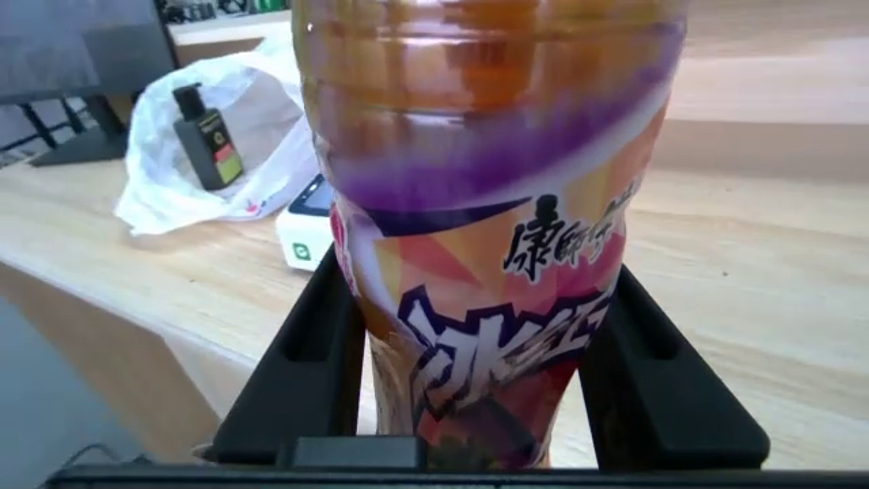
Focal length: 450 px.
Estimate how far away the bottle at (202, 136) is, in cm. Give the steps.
Physical size ~ 6.0 cm
Endpoints: (183, 147), (224, 126)
Size in the image = sqrt((224 - 183)**2 + (147 - 126)**2) = 46 px
Distance from the camera = focal length * physical size / size in the image = 450 * 6.0 / 46 = 58.7 cm
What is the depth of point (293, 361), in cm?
8.0
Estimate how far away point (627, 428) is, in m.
0.08
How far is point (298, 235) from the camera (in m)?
0.37
